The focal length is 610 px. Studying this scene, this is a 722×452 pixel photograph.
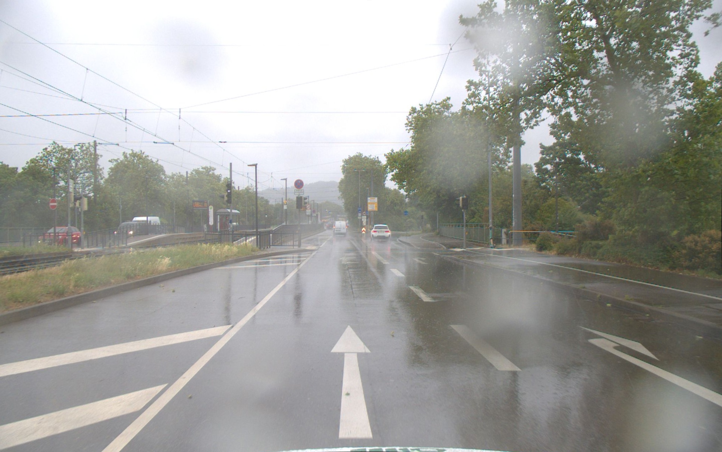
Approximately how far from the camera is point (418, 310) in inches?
432

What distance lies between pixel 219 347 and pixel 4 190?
199ft

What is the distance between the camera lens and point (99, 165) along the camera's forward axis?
71.9m

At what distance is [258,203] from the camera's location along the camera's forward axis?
3461 cm

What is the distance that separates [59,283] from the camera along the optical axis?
1272 centimetres

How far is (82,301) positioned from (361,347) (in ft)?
20.3

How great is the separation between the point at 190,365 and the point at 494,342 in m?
3.94

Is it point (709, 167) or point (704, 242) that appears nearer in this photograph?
point (704, 242)

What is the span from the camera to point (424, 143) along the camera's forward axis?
65.0 meters

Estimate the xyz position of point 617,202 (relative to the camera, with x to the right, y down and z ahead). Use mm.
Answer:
(8876, -677, 21536)

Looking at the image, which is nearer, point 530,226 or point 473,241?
point 530,226

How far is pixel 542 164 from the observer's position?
44670mm

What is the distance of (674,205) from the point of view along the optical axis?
18.6 m

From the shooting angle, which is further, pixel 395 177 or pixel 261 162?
pixel 395 177

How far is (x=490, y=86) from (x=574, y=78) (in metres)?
2.74

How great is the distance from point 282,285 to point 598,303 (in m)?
7.50

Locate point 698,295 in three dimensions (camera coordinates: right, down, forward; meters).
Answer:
(6.53, 1.36, 11.94)

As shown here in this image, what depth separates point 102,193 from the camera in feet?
238

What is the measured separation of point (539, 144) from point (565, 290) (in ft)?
108

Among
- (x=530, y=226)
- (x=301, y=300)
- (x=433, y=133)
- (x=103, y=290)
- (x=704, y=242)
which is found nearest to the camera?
(x=103, y=290)

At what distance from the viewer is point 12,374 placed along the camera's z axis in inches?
245

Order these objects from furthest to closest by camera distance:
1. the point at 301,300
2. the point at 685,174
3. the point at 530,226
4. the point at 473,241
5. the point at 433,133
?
the point at 433,133 → the point at 473,241 → the point at 301,300 → the point at 530,226 → the point at 685,174

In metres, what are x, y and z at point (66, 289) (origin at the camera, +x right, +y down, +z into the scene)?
(-5.69, 1.21, 11.51)
